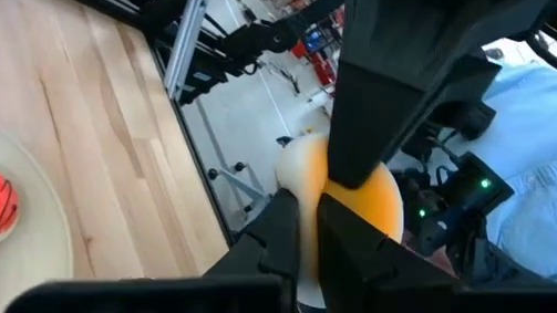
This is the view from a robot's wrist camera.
Which of pixel (13,212) and pixel (310,155) is at the greater distance from the camera?

Pixel (13,212).

Distance, pixel (496,28) to pixel (2,256)?

252 mm.

Which has the larger depth value, pixel (2,256) or pixel (422,73)?

Pixel (2,256).

Camera-to-pixel (356,217) range?

86 mm.

Need depth of pixel (306,218) from the camera.

93 mm.

